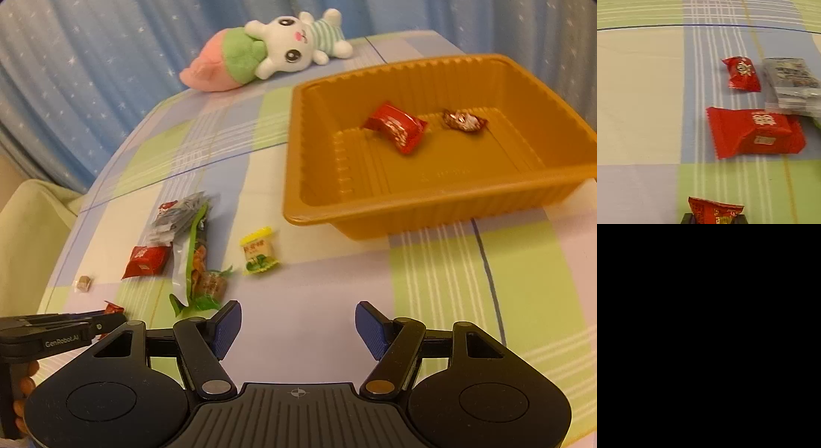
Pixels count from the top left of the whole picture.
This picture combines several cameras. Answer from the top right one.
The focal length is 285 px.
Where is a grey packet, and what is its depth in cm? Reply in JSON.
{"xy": [793, 84], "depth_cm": 19.8}
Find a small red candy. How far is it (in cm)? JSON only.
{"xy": [741, 73], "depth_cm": 23.3}
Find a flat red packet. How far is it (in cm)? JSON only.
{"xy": [754, 132], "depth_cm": 18.8}
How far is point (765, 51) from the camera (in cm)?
27.7
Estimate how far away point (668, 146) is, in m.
0.206
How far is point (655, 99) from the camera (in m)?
0.230
